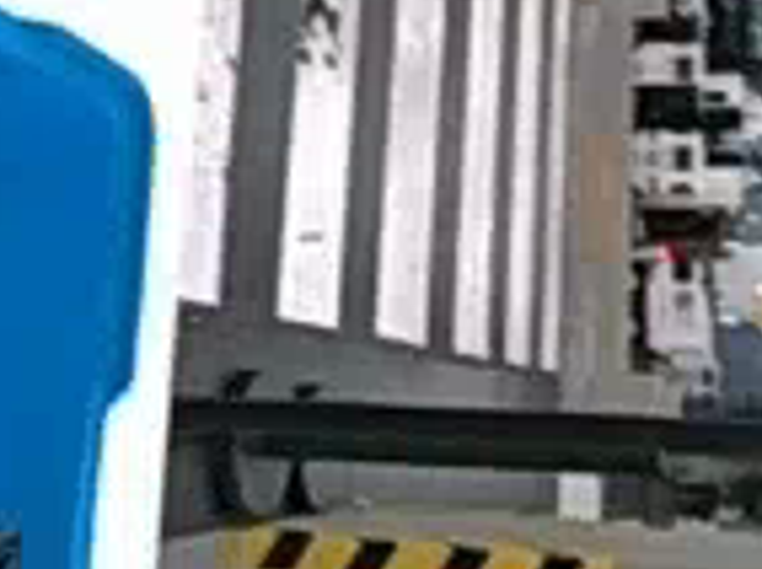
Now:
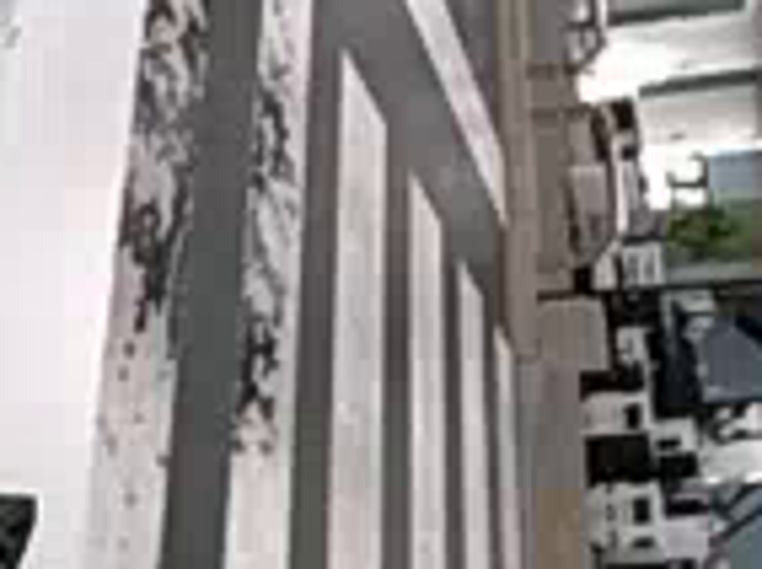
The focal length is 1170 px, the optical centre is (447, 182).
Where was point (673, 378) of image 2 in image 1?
[728, 33]
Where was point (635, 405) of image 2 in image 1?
[687, 56]
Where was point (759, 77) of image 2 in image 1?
out of view
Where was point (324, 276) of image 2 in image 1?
out of view
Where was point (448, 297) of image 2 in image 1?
out of view
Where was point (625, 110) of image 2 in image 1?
out of view
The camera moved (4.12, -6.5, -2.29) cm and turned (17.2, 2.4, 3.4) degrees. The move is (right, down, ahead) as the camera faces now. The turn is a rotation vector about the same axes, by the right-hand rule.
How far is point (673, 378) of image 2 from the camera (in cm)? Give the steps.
Match in image 1: (728, 33)
Lens distortion: small
Corrected for the turn = (728, 33) rotated by (-17.2, -2.4, -3.4) degrees = (679, 372)
Parallax in x = 679 - 673 = 6 px, too small to triangulate
Estimated depth ≈ 984.6 cm
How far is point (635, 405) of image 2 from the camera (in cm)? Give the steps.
Match in image 1: (687, 56)
Lens distortion: small
Corrected for the turn = (687, 56) rotated by (-17.2, -2.4, -3.4) degrees = (641, 397)
Parallax in y = 397 - 405 = -8 px, too small to triangulate
Estimated depth ≈ 979.8 cm
